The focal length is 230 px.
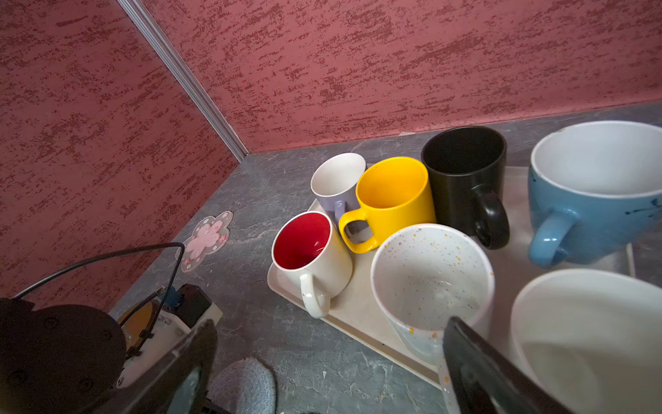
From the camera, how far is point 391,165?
290 millimetres

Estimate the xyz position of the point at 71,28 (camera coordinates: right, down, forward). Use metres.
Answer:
(-0.547, -0.346, 0.497)

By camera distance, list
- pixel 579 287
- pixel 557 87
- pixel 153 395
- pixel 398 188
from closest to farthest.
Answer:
1. pixel 153 395
2. pixel 579 287
3. pixel 398 188
4. pixel 557 87

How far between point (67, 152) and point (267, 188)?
42.2 cm

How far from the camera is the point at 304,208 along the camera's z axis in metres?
0.47

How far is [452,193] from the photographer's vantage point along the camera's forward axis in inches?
9.76

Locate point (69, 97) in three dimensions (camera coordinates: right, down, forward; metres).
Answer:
(-0.551, -0.207, 0.497)

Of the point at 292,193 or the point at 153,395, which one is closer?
the point at 153,395

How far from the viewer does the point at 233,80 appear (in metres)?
0.62

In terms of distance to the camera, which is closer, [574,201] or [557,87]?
[574,201]

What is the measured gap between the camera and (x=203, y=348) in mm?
88

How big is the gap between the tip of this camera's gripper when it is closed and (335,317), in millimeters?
211

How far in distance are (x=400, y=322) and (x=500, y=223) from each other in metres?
0.13

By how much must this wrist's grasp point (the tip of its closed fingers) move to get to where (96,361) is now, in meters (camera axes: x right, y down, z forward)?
(-0.134, 0.038, 0.042)

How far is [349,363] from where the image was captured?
253 mm

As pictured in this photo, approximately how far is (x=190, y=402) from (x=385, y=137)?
0.50 meters

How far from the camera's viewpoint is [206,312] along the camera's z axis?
0.803 feet

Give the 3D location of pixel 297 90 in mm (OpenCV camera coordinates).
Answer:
(-70, -248, 562)

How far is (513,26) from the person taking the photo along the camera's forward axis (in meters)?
0.33

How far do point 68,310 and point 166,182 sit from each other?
0.60m

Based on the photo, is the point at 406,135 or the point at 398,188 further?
the point at 406,135

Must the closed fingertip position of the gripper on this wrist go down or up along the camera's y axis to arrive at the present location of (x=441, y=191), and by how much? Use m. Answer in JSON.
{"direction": "up", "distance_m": 0.060}

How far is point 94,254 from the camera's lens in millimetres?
535

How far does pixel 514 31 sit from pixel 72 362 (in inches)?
21.75

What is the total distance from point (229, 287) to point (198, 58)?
0.57 m

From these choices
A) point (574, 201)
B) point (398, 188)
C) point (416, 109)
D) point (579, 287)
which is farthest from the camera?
point (416, 109)

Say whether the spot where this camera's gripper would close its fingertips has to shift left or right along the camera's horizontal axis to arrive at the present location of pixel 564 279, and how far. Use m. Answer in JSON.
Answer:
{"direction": "right", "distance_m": 0.144}
